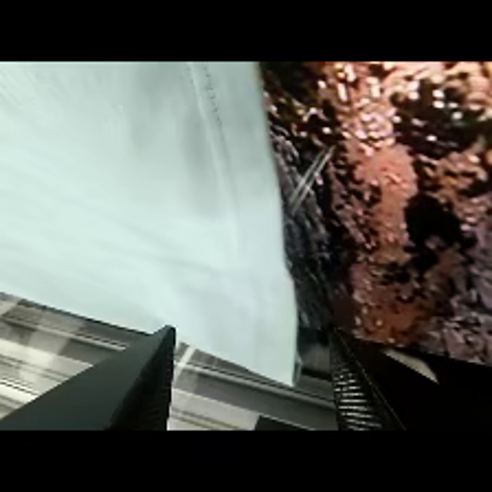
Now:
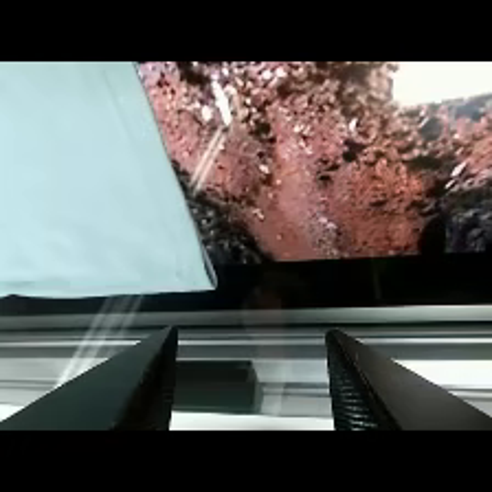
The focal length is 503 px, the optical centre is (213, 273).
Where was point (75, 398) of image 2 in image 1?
on the gripper
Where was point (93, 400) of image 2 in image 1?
on the gripper
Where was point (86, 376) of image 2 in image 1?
on the gripper
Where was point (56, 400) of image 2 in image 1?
on the gripper
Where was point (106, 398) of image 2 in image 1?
on the gripper
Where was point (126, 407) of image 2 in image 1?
on the gripper
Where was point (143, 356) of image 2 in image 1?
on the gripper
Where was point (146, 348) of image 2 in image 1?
on the gripper
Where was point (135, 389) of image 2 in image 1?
on the gripper
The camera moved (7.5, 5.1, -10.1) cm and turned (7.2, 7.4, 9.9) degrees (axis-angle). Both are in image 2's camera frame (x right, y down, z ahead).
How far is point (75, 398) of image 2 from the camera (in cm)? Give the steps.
Same point in image 1: it moves with the camera, so can't triangulate
Estimated depth: about 11.4 cm
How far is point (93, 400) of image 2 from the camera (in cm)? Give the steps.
Same point in image 1: it moves with the camera, so can't triangulate
Estimated depth: about 11.4 cm
